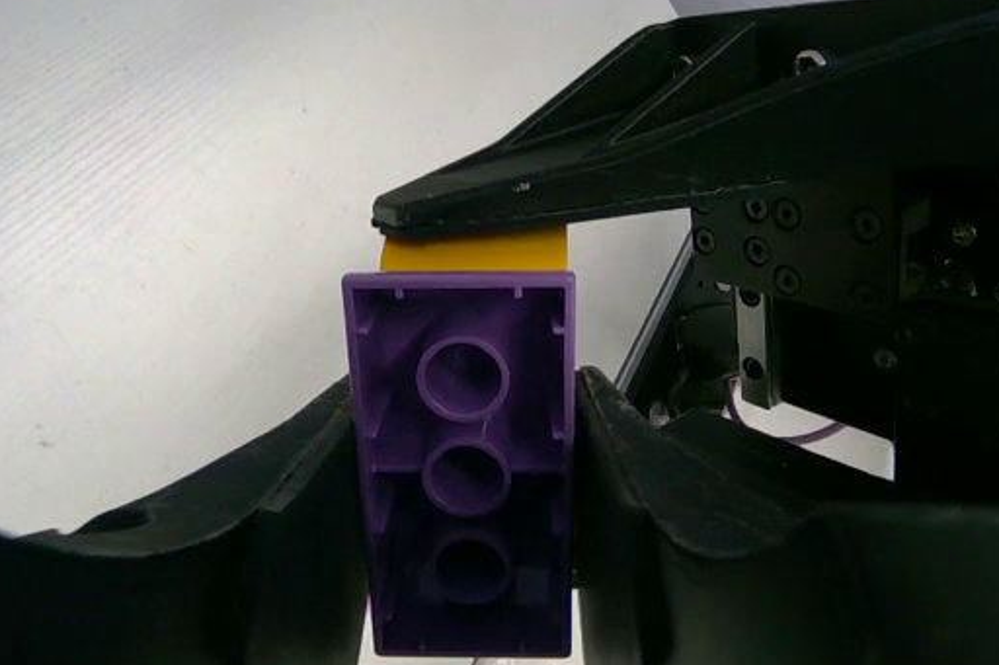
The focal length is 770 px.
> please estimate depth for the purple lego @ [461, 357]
It's roughly 12.2 centimetres from the lens.
